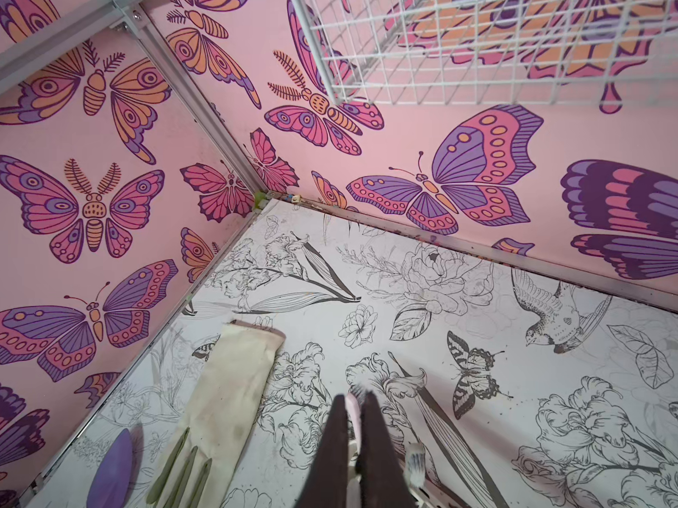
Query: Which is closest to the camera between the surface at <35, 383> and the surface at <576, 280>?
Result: the surface at <576, 280>
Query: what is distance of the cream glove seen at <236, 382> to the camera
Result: 44.4 cm
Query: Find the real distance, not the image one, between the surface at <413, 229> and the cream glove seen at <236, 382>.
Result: 37.0 cm
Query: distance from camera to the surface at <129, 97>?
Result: 51.0 cm
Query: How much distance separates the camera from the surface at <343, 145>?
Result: 46.0 cm
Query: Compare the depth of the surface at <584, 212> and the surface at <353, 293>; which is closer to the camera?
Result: the surface at <584, 212>
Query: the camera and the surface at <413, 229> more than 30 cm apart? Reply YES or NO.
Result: YES
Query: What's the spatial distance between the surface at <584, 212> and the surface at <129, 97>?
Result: 70.7 cm
